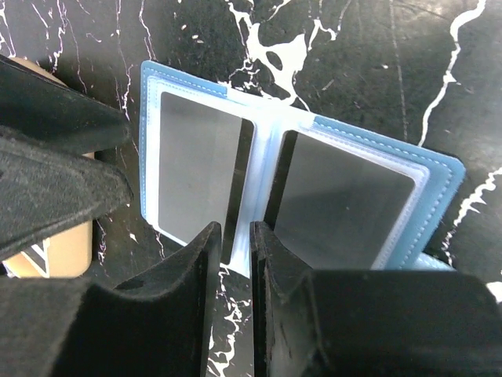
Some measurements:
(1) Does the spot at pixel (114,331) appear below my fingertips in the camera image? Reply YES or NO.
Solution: YES
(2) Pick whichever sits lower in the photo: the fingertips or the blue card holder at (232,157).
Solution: the fingertips
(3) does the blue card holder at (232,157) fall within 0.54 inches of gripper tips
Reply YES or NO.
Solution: NO
